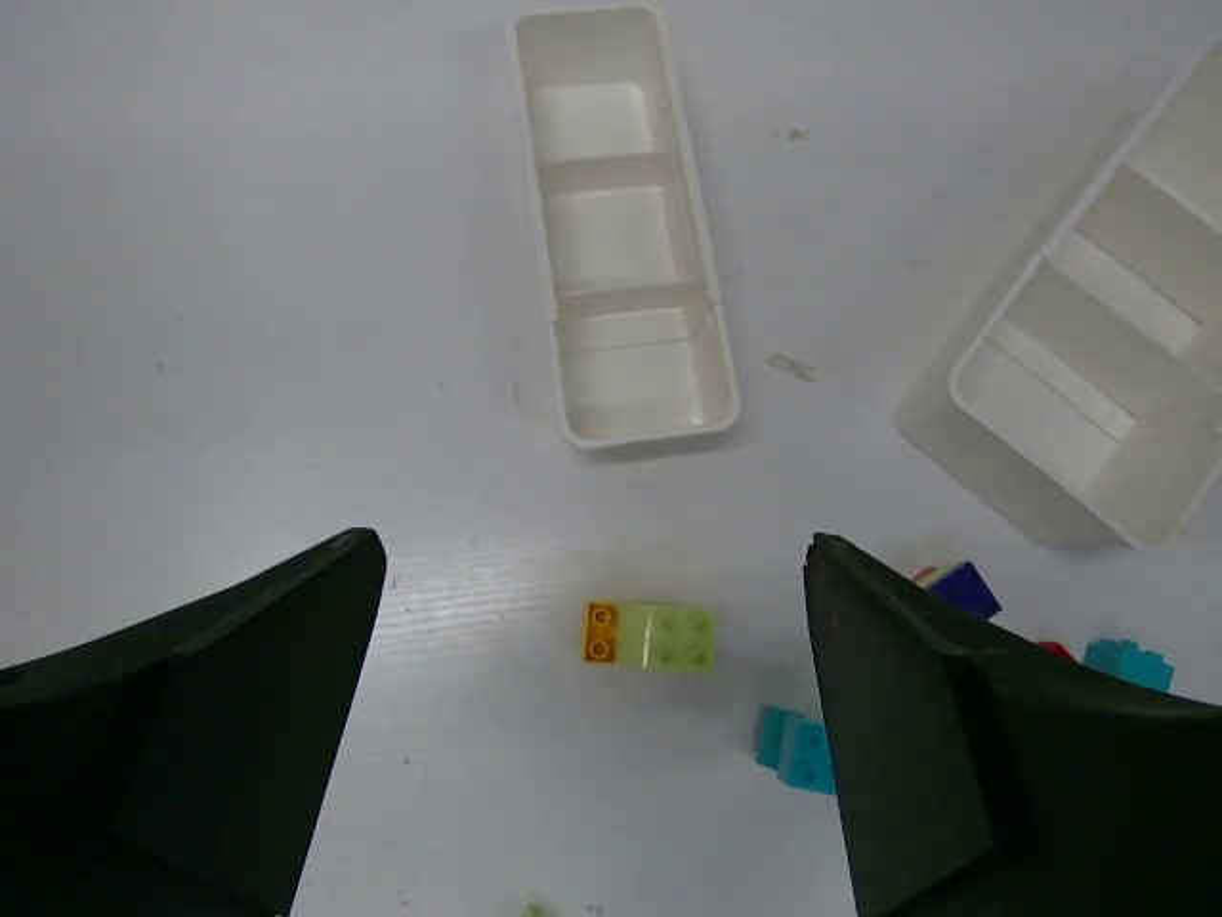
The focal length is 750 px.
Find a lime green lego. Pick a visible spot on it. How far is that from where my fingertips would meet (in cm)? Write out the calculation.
Where the fingertips would meet: at (580, 549), depth ≈ 14.9 cm
Lime green lego: at (663, 639), depth ≈ 36.5 cm
Ahead = object depth - fingertip depth = 36.5 - 14.9 = 21.6 cm
Right of the fingertips ≈ 3.2 cm
Down from the fingertips ≈ 6.8 cm
Total distance = √(ahead² + right² + down²) = √(21.6² + 3.2² + 6.8²) = 22.9 cm
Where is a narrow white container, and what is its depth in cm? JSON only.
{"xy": [625, 256], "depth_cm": 48.1}
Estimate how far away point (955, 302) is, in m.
0.496
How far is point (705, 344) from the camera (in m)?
0.446
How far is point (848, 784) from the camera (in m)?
0.116
